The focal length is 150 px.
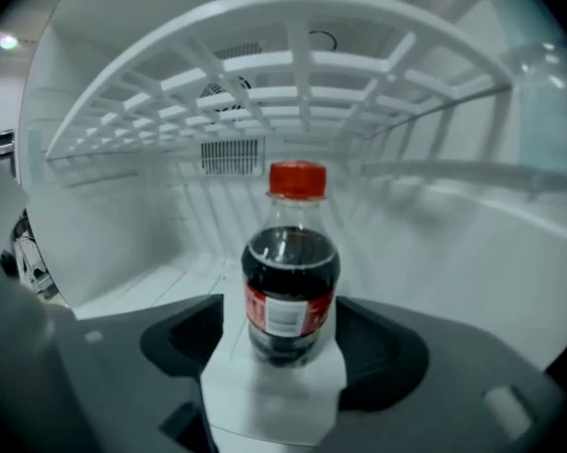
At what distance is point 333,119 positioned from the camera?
98 mm

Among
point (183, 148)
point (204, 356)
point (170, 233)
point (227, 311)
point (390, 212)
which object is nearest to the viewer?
point (204, 356)

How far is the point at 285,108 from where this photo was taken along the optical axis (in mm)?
92

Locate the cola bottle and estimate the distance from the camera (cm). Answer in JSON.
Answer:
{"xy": [291, 275], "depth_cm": 6.8}

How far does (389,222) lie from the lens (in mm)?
100

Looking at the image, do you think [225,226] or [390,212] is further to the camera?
[225,226]

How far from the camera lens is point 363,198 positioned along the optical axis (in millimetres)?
150

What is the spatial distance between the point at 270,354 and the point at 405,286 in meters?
0.105

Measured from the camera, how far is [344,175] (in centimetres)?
17.8

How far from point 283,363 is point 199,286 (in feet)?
0.514

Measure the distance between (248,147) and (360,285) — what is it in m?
0.210

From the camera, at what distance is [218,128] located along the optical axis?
0.128 meters

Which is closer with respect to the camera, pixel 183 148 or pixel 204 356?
pixel 204 356

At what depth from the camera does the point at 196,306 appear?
63 mm

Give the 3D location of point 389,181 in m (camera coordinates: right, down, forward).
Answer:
(0.081, -0.034, 0.101)

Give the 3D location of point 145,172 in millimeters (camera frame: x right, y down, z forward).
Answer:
(-244, -97, 203)

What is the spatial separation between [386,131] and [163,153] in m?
0.306

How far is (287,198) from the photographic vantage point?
2.65 inches
